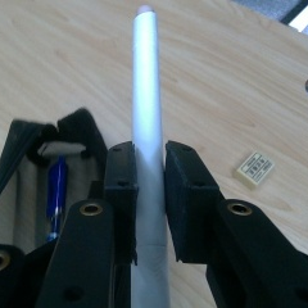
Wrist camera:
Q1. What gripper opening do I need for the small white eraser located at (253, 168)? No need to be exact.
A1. 22 mm

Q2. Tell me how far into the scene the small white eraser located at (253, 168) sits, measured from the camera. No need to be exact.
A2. 253 mm

